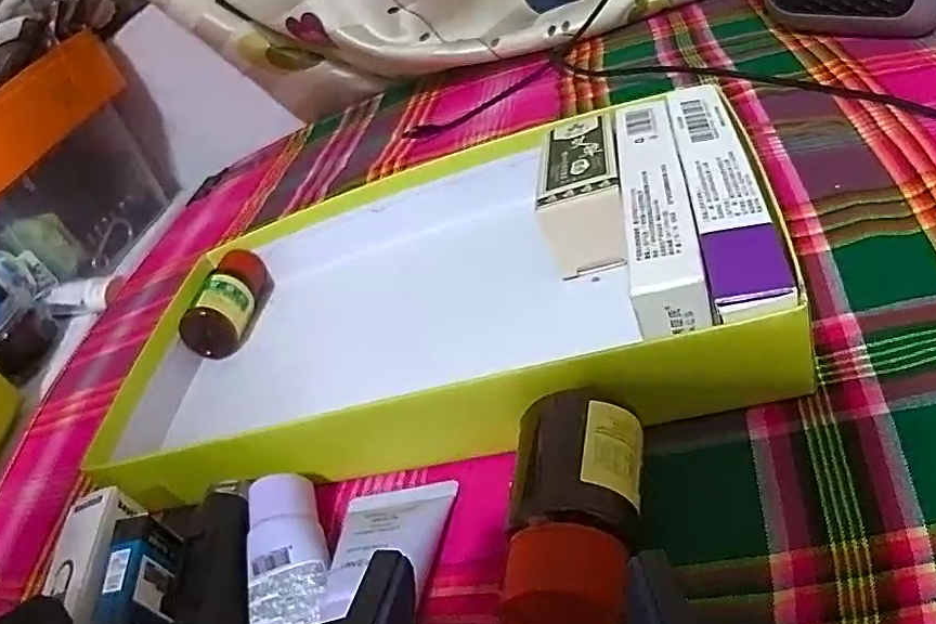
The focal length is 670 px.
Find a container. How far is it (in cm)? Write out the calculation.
Pixel: (576, 469)
Opposite edges: (510, 507), (639, 521)
Apparent size = √((639 − 510)² + (521 − 507)²) = 130 px
Physical size ≈ 3.0 cm
Depth = focal length × physical size / apparent size = 670 × 3.0 / 130 = 15.5 cm
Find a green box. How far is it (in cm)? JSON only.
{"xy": [757, 361], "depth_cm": 16.6}
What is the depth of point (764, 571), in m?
0.15
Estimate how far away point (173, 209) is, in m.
0.61
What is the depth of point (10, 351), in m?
0.45
